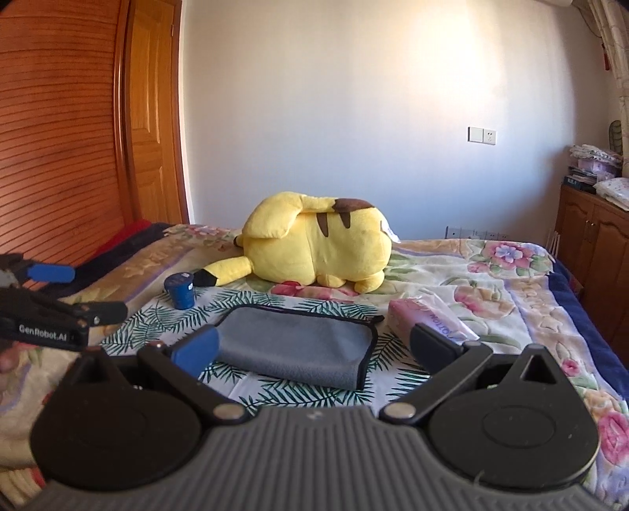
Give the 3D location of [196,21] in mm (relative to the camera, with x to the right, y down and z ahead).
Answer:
(-840, -1652, 1391)

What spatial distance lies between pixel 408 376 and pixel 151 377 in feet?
1.367

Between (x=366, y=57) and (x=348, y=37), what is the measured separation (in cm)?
16.7

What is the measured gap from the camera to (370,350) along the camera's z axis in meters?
0.458

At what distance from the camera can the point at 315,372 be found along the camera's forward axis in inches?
15.86

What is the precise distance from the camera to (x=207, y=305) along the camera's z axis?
0.600 metres

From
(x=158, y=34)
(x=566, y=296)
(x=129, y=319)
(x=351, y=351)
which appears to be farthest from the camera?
(x=158, y=34)

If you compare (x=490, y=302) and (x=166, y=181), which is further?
(x=166, y=181)

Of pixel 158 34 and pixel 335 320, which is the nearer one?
pixel 335 320

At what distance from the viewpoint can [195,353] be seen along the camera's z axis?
0.103 meters

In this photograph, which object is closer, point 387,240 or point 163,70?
point 387,240

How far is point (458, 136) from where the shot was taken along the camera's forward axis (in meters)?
1.362

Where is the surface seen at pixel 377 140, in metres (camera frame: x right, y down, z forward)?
(0.333, -0.655, 1.502)

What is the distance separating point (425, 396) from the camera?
2.41 inches

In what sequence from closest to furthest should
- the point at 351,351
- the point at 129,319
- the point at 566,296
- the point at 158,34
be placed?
1. the point at 351,351
2. the point at 129,319
3. the point at 566,296
4. the point at 158,34

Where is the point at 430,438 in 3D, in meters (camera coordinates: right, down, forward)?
(0.023, 0.036, 0.047)

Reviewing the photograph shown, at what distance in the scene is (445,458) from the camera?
0.132ft

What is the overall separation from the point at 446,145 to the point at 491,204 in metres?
0.433

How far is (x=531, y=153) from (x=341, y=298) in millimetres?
1479

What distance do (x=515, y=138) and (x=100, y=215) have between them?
6.492 ft

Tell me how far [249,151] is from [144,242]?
41.67 inches

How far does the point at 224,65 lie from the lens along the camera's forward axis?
4.931ft

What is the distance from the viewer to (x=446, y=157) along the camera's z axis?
1.431 meters
